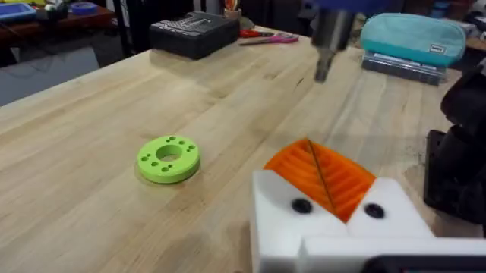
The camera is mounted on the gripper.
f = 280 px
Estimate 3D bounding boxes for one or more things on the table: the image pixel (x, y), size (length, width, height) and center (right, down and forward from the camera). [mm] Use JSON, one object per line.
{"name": "green round disc", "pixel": [165, 159], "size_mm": [86, 79, 21], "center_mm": [-108, 37, 402]}

